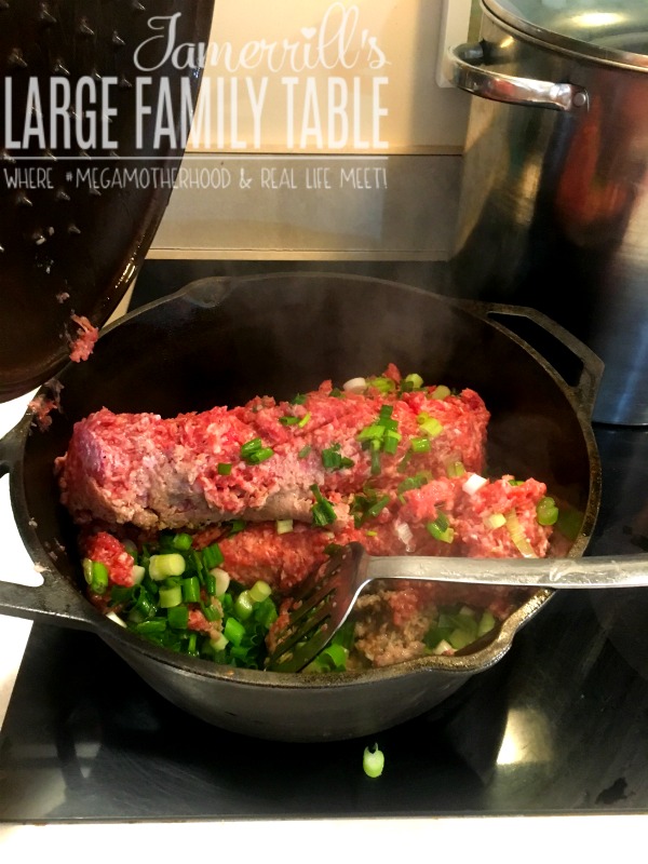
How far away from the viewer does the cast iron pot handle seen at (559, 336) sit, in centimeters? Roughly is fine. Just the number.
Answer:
64
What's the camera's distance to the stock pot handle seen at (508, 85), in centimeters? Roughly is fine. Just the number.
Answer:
58
